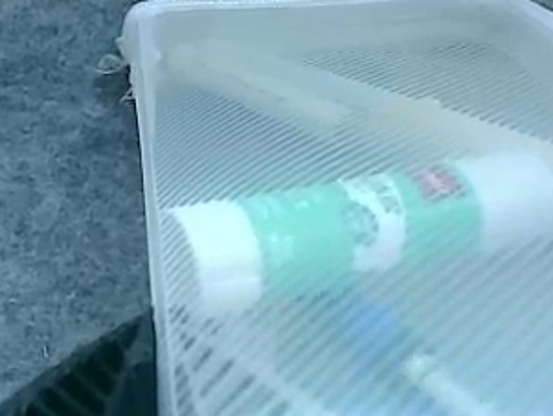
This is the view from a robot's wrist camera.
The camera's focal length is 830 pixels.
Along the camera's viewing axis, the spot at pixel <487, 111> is 253 millimetres out.
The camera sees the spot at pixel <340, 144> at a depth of 244 millimetres.
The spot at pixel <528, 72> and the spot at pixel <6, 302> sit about 173 millimetres from each other.
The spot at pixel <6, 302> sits 247 millimetres from the camera.
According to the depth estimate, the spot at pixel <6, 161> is 255 millimetres from the camera.
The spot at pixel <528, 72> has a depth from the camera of 260 millimetres.
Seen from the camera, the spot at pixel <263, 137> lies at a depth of 243 millimetres.
